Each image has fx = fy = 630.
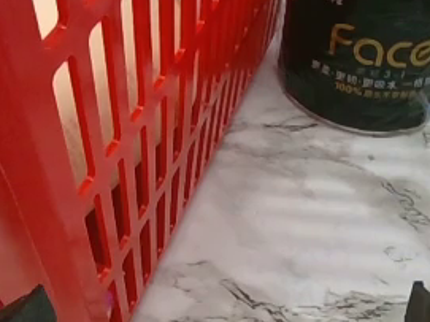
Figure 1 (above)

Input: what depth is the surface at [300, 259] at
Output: 29.1 centimetres.
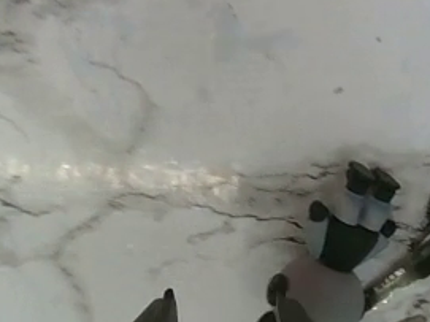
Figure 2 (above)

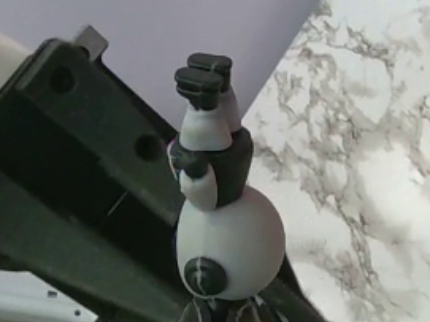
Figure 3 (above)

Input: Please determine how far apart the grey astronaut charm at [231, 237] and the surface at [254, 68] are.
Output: Best guess: 69.5 centimetres.
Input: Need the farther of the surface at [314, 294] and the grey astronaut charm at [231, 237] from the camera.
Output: The surface at [314, 294] is farther.
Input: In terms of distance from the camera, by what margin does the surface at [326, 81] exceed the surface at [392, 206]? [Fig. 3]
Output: Depth difference is 14.7 centimetres.
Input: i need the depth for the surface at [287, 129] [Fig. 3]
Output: Around 71.4 centimetres.
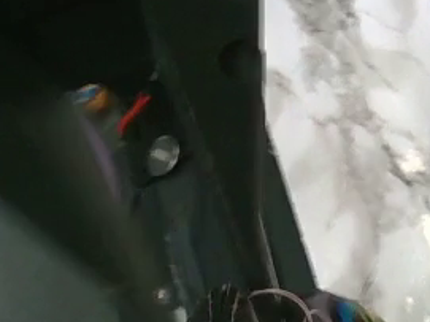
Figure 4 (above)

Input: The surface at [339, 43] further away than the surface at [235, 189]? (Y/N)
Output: Y
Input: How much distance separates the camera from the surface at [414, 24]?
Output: I'd estimate 35.4 centimetres.
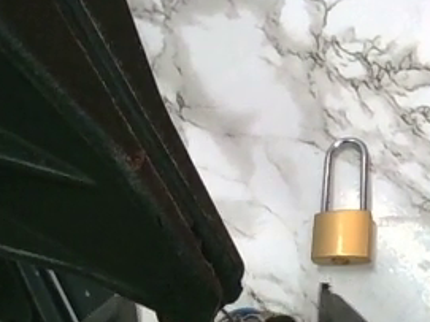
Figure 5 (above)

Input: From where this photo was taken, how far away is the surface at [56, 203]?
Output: Somewhere near 12.5 centimetres.
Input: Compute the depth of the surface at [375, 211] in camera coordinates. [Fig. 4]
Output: Somewhere near 33.5 centimetres.
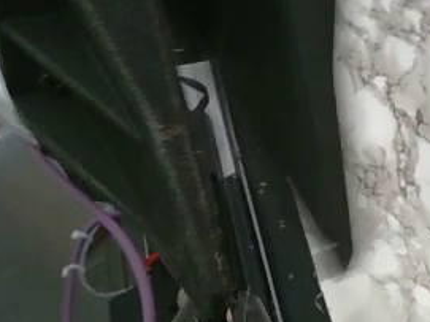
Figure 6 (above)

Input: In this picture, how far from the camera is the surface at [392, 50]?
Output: The surface at [392, 50] sits about 47.3 centimetres away.
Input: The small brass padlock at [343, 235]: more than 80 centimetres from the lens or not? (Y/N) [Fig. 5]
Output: N
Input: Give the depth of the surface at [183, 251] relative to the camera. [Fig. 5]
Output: 11.7 centimetres, roughly.
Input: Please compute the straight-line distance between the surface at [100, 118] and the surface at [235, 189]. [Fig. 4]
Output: I'd say 39.9 centimetres.
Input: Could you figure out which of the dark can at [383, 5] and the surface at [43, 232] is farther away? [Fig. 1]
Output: the dark can at [383, 5]
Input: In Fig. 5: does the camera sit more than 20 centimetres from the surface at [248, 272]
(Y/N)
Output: Y
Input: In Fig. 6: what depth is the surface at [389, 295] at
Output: 35.0 centimetres.
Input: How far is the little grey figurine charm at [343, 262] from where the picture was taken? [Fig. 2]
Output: The little grey figurine charm at [343, 262] sits about 17.1 centimetres away.
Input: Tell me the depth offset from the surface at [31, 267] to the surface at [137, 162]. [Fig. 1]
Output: 5.2 centimetres more distance.
